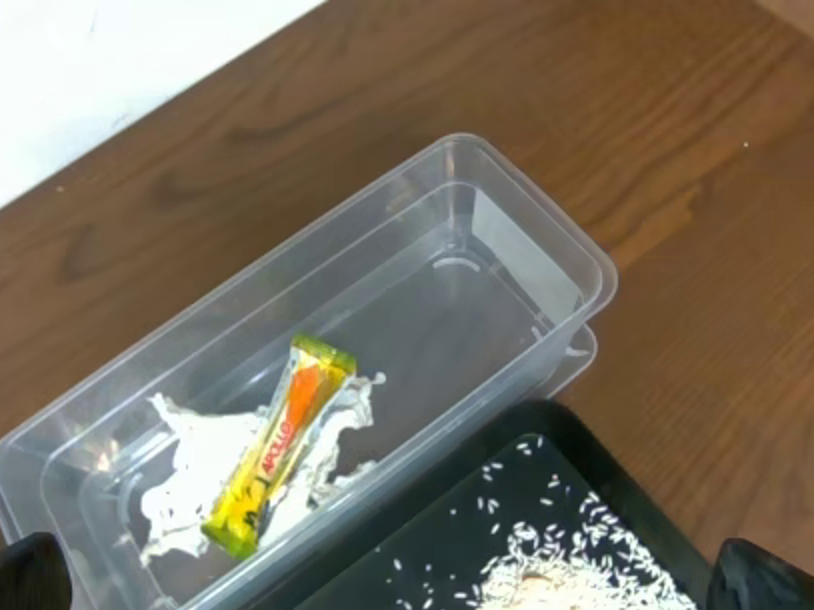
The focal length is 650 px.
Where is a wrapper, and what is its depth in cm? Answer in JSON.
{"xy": [277, 445], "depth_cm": 38.8}
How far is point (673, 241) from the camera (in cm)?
44.3
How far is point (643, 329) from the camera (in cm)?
42.2
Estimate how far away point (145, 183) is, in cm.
51.4
